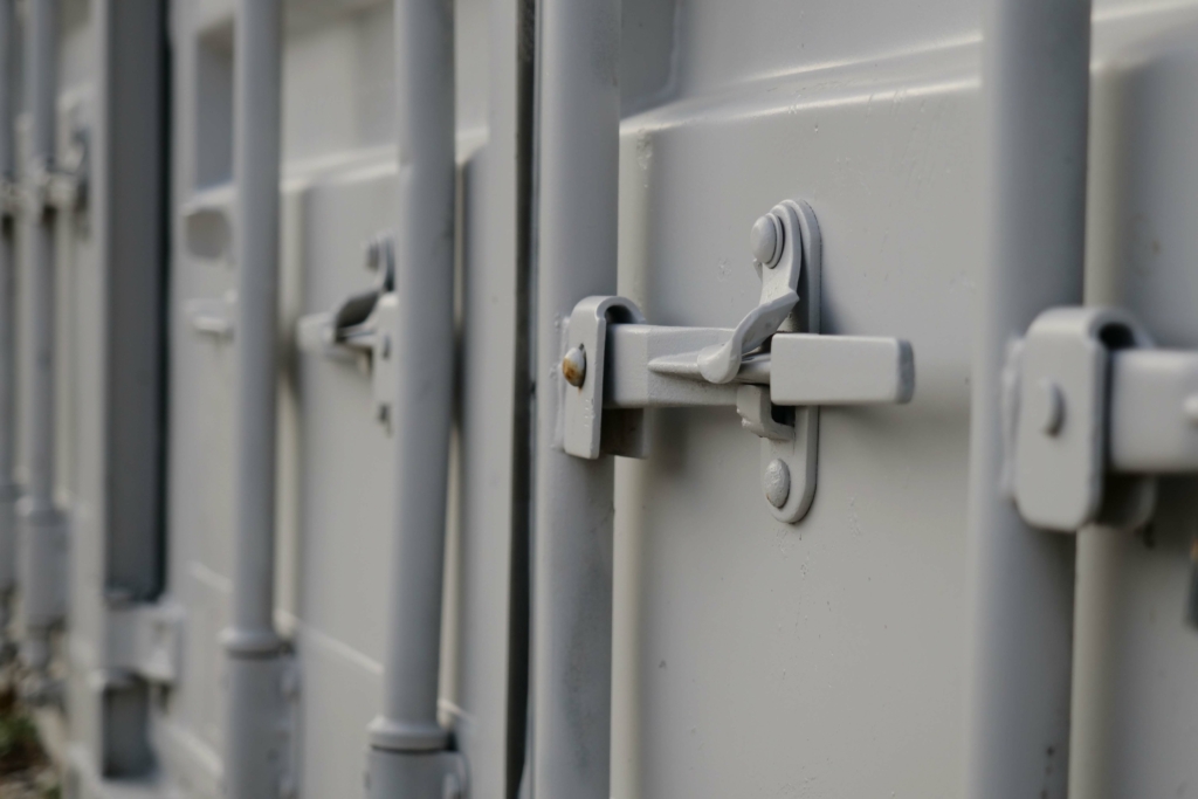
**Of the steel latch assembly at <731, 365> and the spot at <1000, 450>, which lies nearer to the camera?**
The spot at <1000, 450>

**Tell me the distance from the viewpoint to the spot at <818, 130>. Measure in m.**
1.091 metres

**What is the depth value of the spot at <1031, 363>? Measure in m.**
0.906 metres

